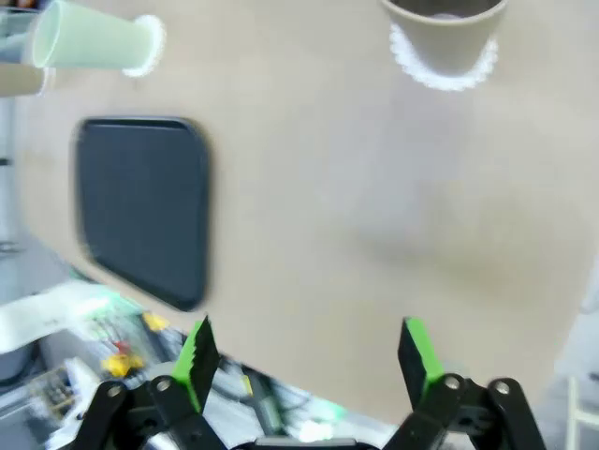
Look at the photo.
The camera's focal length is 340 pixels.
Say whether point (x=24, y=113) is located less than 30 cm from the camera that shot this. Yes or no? No
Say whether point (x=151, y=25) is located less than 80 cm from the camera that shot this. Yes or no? Yes
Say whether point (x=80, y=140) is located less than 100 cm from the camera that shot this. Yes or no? Yes
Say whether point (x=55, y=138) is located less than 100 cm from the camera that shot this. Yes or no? Yes
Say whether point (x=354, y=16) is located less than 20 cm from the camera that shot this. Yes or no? No
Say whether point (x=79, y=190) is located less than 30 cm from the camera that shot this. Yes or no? No
